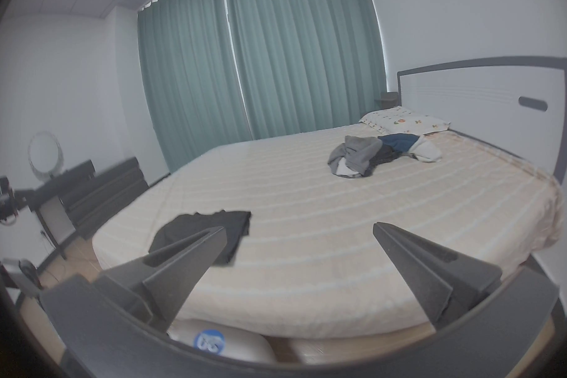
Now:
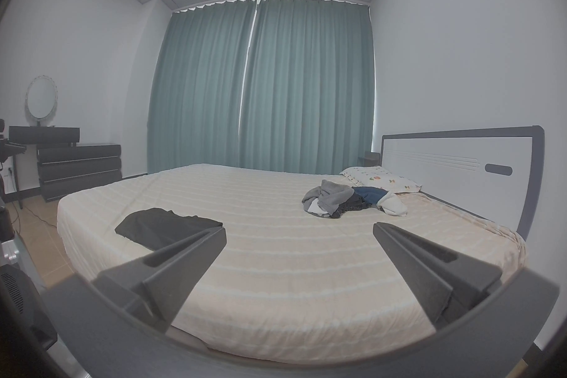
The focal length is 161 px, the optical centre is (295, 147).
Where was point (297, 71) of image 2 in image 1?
[286, 23]
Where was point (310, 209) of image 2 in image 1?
[338, 171]
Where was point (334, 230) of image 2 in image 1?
[369, 192]
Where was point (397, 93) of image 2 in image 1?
[405, 22]
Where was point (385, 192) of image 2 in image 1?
[416, 138]
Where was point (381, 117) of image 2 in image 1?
[391, 52]
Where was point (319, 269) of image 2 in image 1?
[362, 244]
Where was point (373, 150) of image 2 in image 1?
[390, 90]
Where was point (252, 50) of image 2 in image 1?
[232, 16]
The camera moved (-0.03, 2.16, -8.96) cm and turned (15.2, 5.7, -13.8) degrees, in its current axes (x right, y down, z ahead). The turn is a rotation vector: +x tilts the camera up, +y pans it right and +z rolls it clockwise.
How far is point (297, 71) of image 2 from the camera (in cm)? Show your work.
Same point in image 1: (286, 23)
Lens distortion: too large to triangulate
Depth by eye ≈ 192.2 cm
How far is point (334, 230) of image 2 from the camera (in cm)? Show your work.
Same point in image 1: (369, 192)
Lens distortion: too large to triangulate
Depth by eye ≈ 56.2 cm
